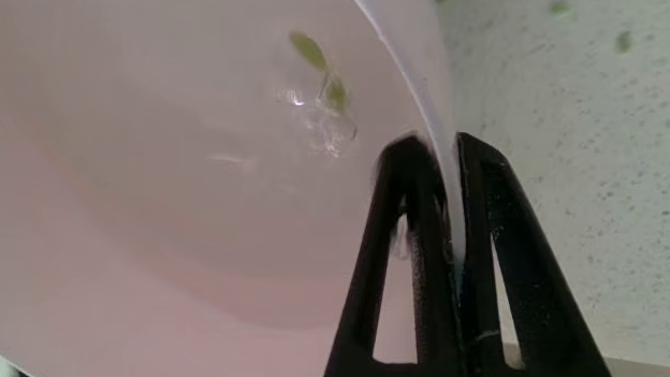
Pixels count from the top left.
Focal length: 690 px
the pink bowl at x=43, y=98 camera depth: 17.8 centimetres
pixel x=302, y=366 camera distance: 16.5 centimetres
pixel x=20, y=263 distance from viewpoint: 17.3 centimetres
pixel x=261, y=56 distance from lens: 16.2 centimetres
